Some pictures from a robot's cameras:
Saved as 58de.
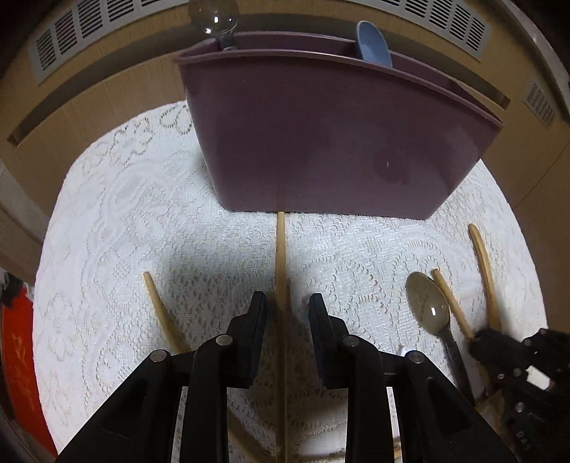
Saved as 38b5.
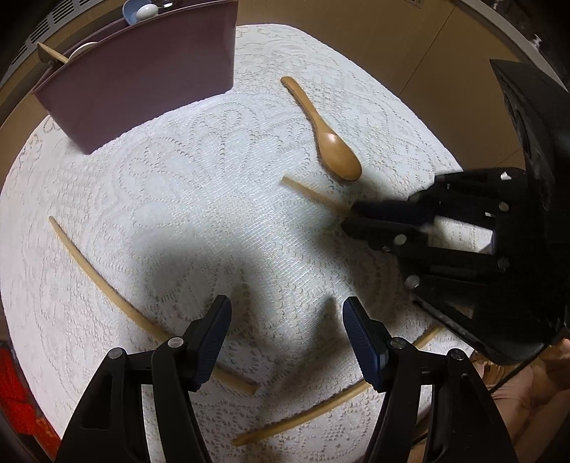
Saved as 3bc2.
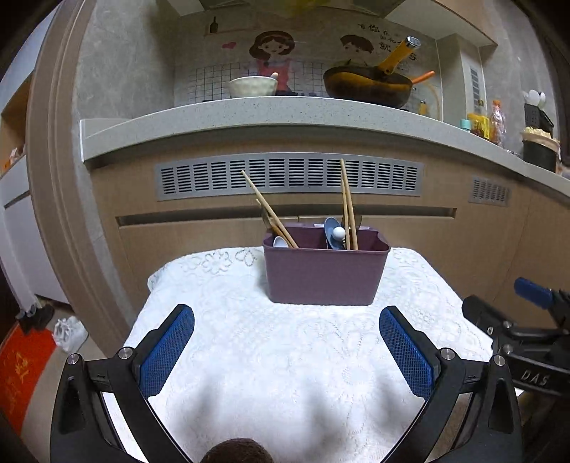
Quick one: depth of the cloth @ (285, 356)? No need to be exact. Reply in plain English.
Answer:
Approximately 254 mm.
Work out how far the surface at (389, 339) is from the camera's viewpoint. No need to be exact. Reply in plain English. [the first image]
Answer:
Roughly 114 mm from the viewpoint.
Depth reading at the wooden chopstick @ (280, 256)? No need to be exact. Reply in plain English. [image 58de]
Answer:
The camera is 136 mm from the wooden chopstick @ (280, 256).
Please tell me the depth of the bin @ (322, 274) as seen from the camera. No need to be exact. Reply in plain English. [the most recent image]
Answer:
I'd estimate 315 mm.
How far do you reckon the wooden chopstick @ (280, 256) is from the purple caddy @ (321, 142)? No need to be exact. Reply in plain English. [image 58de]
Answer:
~72 mm
